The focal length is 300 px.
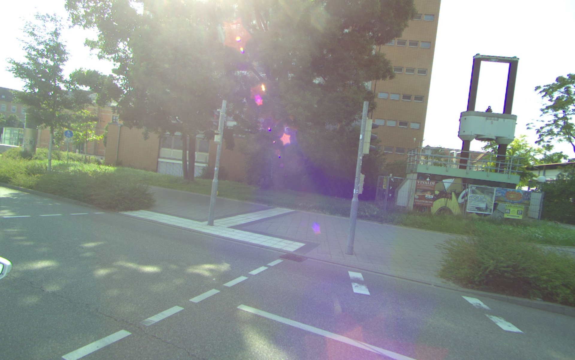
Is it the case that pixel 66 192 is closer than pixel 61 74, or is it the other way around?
pixel 66 192

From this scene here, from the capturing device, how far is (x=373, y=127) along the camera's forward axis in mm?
7105

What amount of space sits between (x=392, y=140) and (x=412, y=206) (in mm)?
28453

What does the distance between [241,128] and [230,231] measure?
8.62m

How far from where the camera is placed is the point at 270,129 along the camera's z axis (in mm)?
14984

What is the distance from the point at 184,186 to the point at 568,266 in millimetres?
17510

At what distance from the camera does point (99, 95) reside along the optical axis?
18962 mm

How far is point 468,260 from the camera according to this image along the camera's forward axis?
221 inches

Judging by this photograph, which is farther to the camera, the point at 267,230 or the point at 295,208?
the point at 295,208

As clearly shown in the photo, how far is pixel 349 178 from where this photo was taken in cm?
2206

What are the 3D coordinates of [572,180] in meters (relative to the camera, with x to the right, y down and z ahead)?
(29.51, -0.72, 30.78)

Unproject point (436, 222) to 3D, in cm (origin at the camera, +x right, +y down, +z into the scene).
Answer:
(634, 141, 1268)

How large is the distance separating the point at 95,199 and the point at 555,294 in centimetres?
1153

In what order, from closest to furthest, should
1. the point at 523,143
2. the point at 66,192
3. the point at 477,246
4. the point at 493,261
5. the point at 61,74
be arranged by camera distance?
1. the point at 493,261
2. the point at 477,246
3. the point at 66,192
4. the point at 61,74
5. the point at 523,143

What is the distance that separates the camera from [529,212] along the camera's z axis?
13.9 metres

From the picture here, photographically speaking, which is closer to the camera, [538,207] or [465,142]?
[538,207]

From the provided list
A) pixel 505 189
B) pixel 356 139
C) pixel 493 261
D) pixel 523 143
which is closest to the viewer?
pixel 493 261

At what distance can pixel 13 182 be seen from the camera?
38.2 feet

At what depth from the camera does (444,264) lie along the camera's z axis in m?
6.50

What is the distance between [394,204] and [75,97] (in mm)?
16089

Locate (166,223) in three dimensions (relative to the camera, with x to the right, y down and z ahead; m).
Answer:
(-3.41, 0.95, 8.28)

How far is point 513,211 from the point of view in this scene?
1370cm

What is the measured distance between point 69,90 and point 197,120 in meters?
5.39
